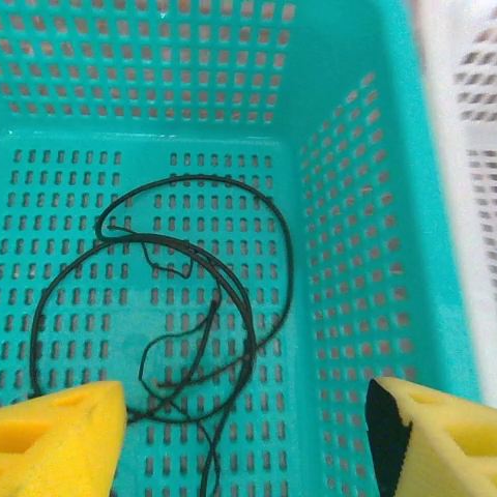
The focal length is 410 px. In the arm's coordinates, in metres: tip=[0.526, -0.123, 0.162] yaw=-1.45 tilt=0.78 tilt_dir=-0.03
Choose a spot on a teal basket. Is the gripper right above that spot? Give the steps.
Teal basket: at (354, 207)
Spot straight below the gripper: (207, 391)
Offset right in the image ≈ 0.068 m
Offset up in the image ≈ 0.085 m
Image right, in the arm's axes = (cos(yaw), sin(yaw)) = (cos(-1.45), sin(-1.45)) = (0.121, -0.993)
Image up, in the arm's axes = (-sin(yaw), cos(yaw)) = (0.993, 0.121)
Move = offset right * image right + offset up * image up = 0.068 * (0.121, -0.993) + 0.085 * (0.993, 0.121) = (0.093, -0.057) m
New position = tip + move = (0.526, -0.123) + (0.093, -0.057) = (0.619, -0.180) m
Length of the move = sqrt(0.093^2 + (-0.057)^2) = 0.109 m
Lined up (within 0.02 m)? 0.109 >= 0.02, so no
